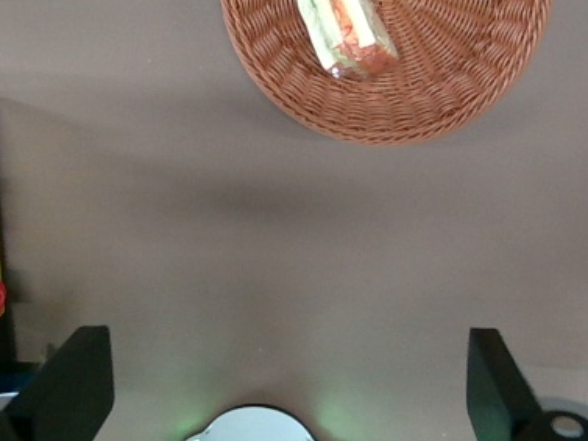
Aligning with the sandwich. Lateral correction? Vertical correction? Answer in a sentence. Pointing the fingers straight at the sandwich calls for a shift of 14 mm to the right and 112 mm up.
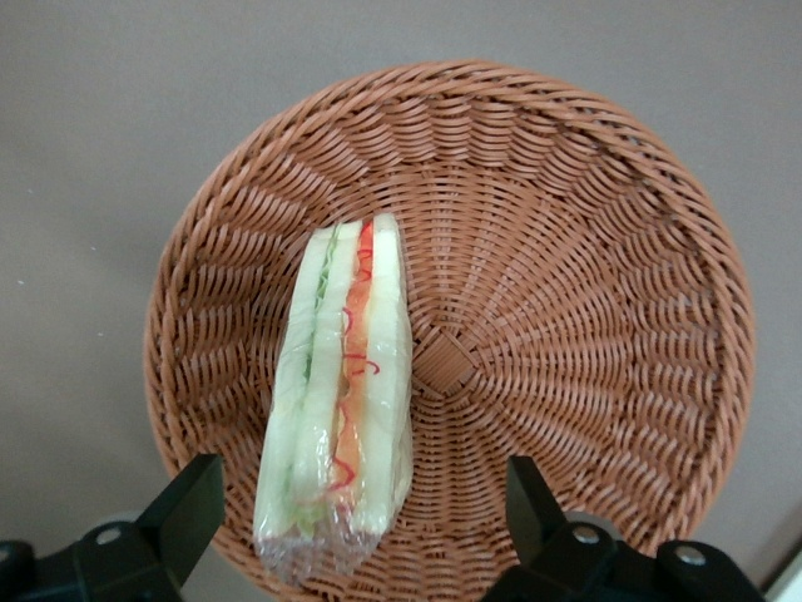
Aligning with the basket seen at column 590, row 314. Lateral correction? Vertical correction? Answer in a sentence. Pointing the fingers straight at the basket calls for a shift of 115 mm to the right and 31 mm up.
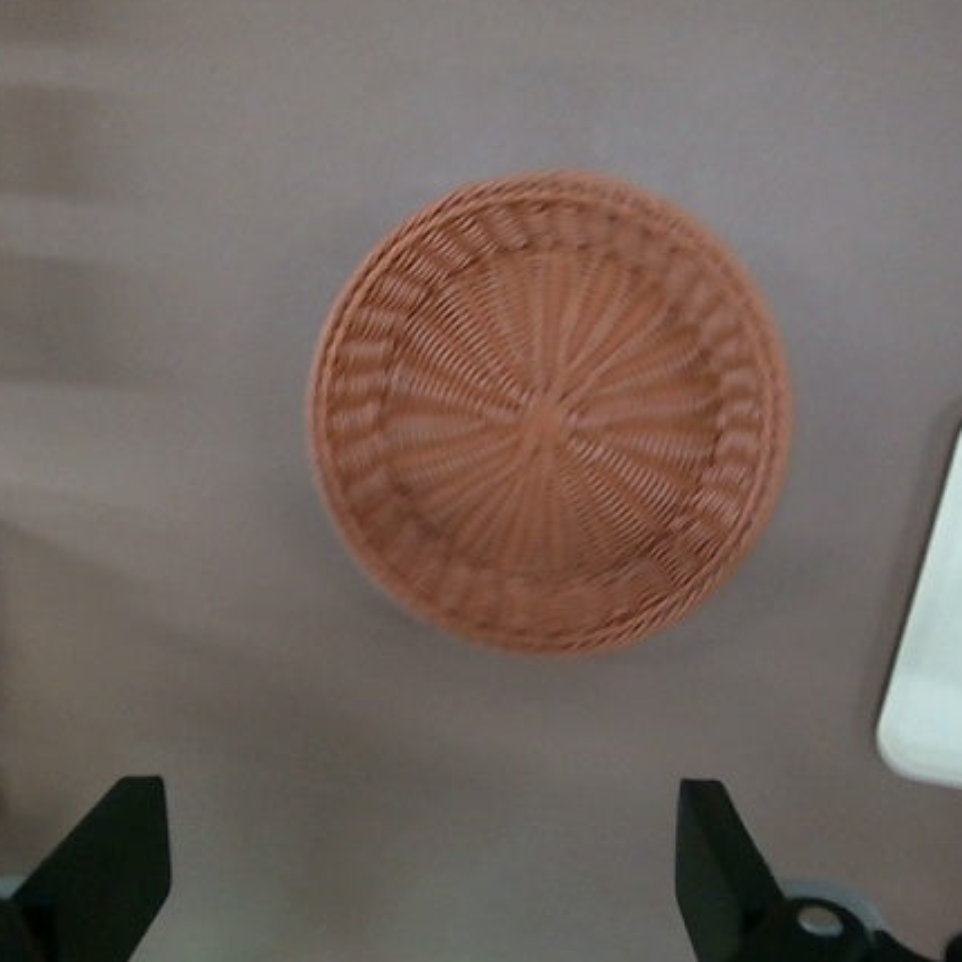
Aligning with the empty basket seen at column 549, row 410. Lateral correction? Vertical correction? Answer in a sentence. Pointing the fingers straight at the empty basket calls for a shift of 50 mm to the right and 52 mm up.
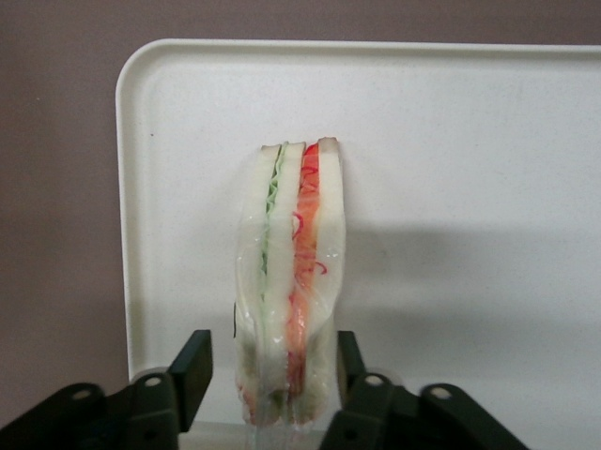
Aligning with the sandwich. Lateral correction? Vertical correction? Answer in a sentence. Pointing the fingers straight at the sandwich calls for a shift of 6 mm to the right and 31 mm up.
